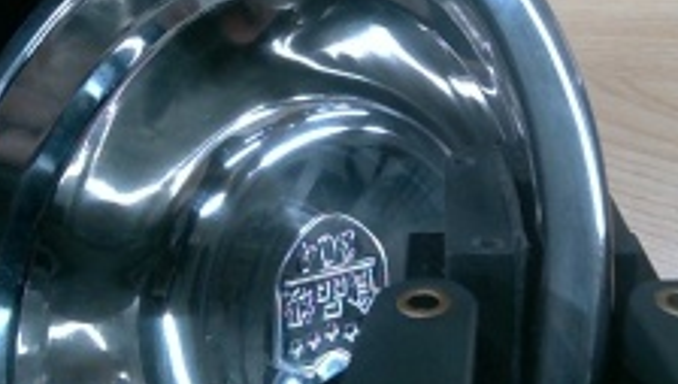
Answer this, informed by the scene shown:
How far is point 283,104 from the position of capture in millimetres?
149

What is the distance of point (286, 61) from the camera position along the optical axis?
142 mm

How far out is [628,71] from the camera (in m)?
0.191

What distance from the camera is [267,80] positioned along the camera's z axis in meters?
0.147

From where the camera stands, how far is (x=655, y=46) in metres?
0.189

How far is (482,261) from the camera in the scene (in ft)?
0.229

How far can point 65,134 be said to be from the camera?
150 millimetres

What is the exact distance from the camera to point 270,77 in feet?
0.480

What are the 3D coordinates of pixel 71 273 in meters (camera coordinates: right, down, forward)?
(-0.055, 0.017, 0.152)

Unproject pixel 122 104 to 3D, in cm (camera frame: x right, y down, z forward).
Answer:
(-4.6, -1.9, 15.3)

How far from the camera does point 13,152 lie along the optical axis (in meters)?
0.144
